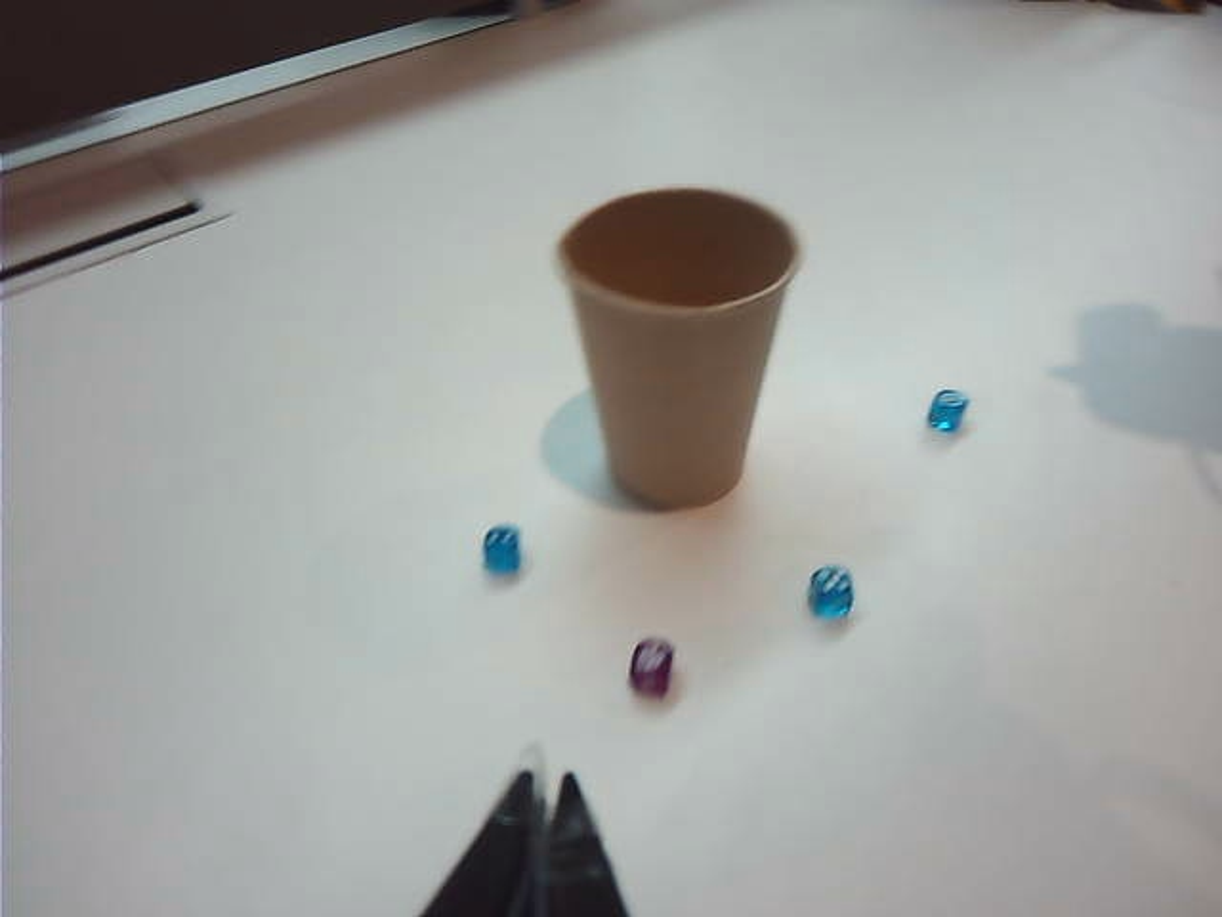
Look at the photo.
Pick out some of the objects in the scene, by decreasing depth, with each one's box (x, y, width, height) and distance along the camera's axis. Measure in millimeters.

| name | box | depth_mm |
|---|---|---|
| blue bead | [928, 390, 42, 44] | 336 |
| brown paper cup | [559, 189, 239, 319] | 317 |
| blue bead | [483, 525, 38, 50] | 295 |
| blue bead | [808, 565, 45, 54] | 275 |
| purple bead | [630, 638, 44, 59] | 259 |

